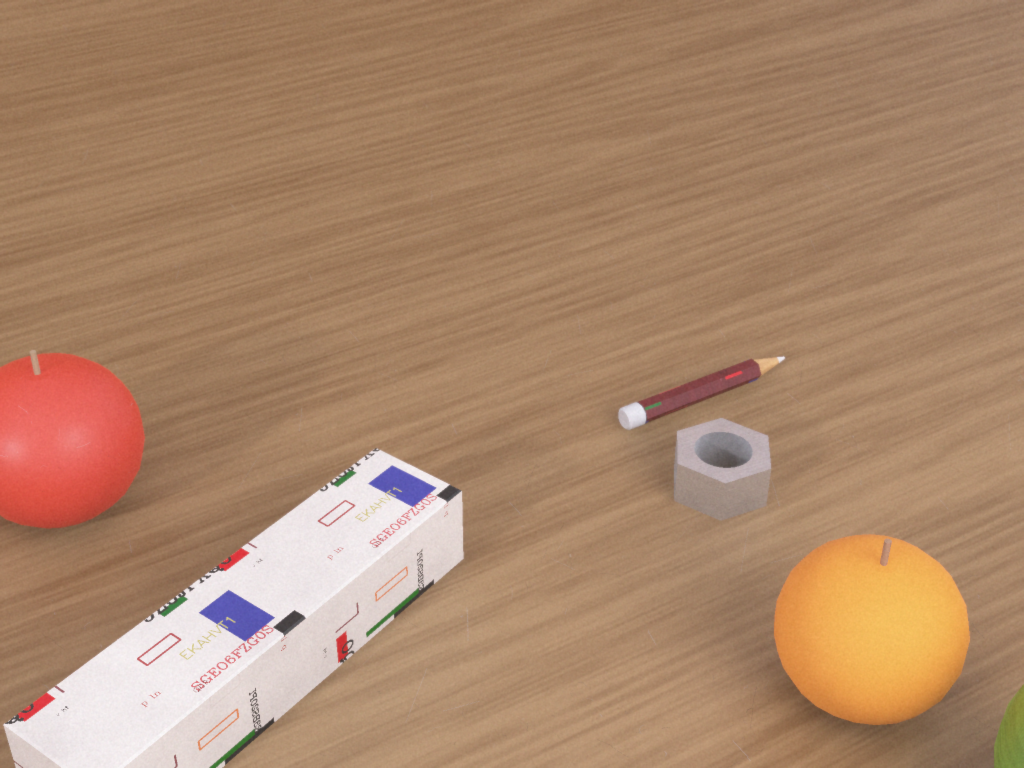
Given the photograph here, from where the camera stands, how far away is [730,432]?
0.631m

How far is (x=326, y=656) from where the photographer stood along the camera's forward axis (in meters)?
0.537

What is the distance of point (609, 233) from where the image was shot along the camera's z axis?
0.808 m

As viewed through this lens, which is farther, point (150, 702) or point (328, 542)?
point (328, 542)

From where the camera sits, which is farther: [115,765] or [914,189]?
[914,189]

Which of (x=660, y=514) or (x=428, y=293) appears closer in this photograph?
(x=660, y=514)

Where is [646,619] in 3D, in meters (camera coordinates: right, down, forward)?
(0.052, 0.090, 0.568)

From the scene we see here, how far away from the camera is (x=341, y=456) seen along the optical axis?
2.129 feet

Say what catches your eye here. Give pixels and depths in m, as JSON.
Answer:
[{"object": "pencil", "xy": [694, 392], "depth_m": 0.674}]

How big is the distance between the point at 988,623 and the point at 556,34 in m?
0.592

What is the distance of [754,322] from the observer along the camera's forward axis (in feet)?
2.418

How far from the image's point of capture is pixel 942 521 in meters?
0.615

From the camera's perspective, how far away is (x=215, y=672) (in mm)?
495

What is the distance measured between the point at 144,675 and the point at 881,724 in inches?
9.89

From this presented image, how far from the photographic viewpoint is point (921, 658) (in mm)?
491

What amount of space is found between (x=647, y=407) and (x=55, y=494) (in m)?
0.255

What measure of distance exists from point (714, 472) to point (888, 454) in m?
0.093

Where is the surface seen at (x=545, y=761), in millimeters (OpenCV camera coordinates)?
(12, 130, 512)
